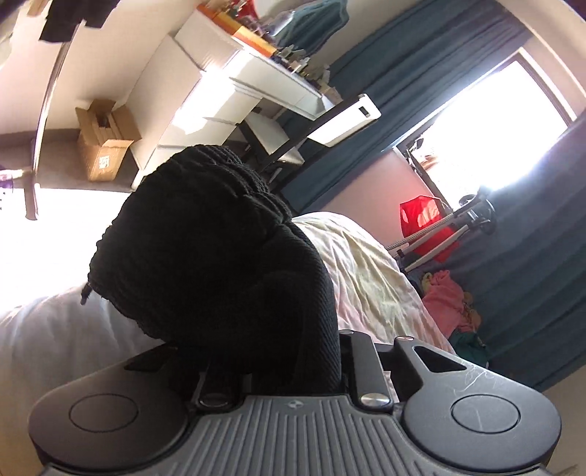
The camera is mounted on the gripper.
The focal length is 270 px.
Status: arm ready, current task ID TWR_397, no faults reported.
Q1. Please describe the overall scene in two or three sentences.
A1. A gripper is at a dark piece of clothing above a bed with pale bedding in a tilted view of a room. Behind it are a bright window with dark blue-grey curtains and a white unit with things on top. An open cardboard box sits on the floor.

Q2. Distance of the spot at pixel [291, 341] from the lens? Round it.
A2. Somewhere near 8 centimetres.

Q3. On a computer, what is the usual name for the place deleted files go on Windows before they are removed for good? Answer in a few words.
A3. The Recycle Bin

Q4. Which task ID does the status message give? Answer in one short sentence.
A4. The task ID is TWR_397.

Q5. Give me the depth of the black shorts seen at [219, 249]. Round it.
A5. It's roughly 9 centimetres from the lens.

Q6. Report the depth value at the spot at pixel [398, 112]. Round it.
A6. It's roughly 166 centimetres from the lens.

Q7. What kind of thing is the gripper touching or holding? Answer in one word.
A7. Clothing

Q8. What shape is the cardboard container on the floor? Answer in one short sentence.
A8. It is box-shaped, with its top flaps open.

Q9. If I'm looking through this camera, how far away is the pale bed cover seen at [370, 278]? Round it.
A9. The depth is 65 centimetres.

